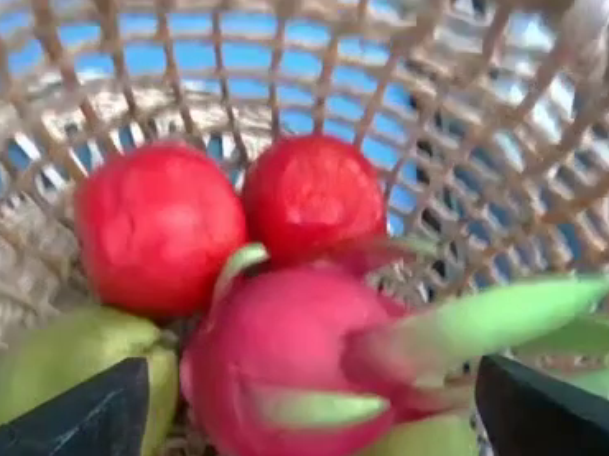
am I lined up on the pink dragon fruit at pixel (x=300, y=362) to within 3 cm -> No.
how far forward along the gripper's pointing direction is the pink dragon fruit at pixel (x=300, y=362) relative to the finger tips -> Roughly 8.1 cm.
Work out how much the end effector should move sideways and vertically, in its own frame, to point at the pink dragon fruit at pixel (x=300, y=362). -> 0.4 cm to the right, then 4.1 cm down.
